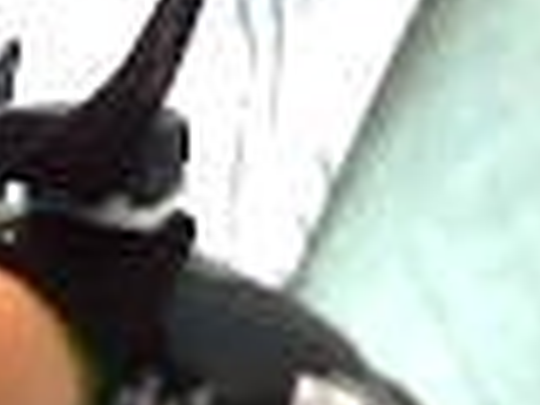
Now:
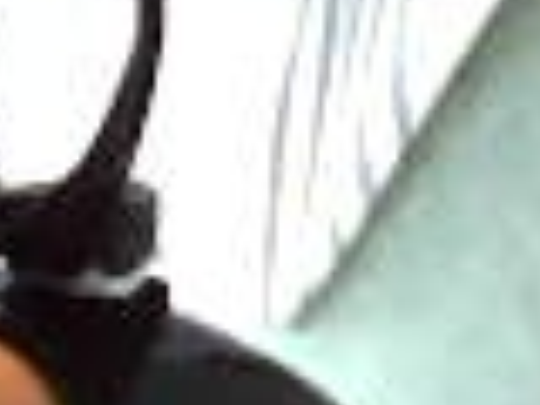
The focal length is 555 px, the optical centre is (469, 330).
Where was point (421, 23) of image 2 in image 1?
[335, 70]
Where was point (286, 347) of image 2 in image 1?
hidden
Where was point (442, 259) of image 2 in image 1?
[366, 282]
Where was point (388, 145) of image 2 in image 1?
[312, 179]
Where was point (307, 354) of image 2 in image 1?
hidden
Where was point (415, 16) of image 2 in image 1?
[330, 64]
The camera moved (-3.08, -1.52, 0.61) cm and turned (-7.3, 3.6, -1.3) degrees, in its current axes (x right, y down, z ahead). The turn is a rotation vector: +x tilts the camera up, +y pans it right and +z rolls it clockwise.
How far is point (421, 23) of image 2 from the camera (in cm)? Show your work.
Match in image 1: (335, 70)
Lens distortion: too large to triangulate
Depth by eye ≈ 11.6 cm
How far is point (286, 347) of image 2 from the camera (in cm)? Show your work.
Match in image 1: hidden, so can't triangulate
Depth by eye ≈ 18.1 cm
